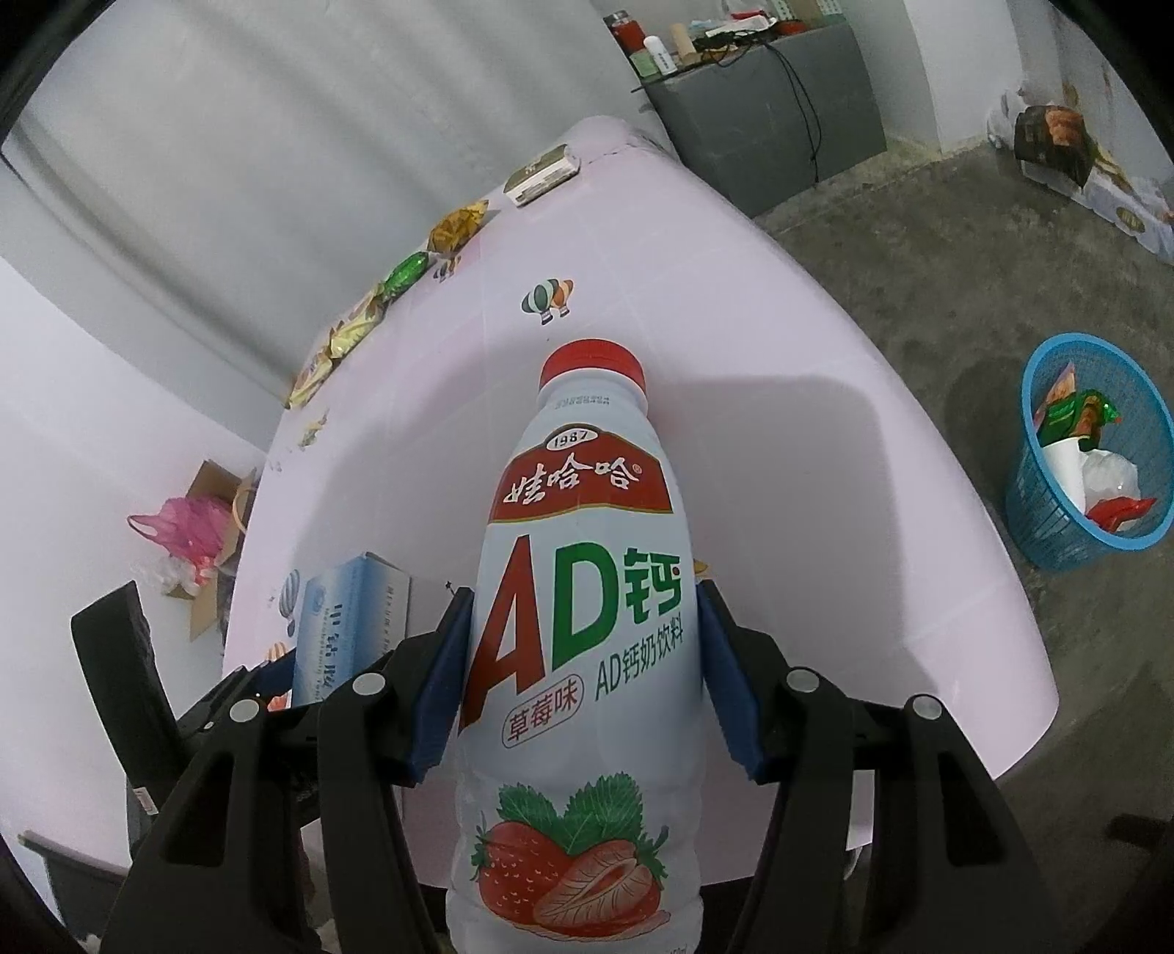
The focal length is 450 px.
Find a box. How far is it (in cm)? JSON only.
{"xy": [352, 617], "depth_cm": 19.1}
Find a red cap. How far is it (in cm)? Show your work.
Pixel: (588, 352)
Endpoints: (545, 362), (641, 367)
Size in the image = √((641 − 545)² + (367 − 362)²) = 96 px
Real size ≈ 3.5 cm
Distance = focal length × real size ÷ size in the image = 450 × 3.5 ÷ 96 = 16.4 cm
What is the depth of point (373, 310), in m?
0.458
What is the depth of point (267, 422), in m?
1.109
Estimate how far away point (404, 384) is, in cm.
34.0
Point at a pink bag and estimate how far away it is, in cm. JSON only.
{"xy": [193, 531], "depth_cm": 94.6}
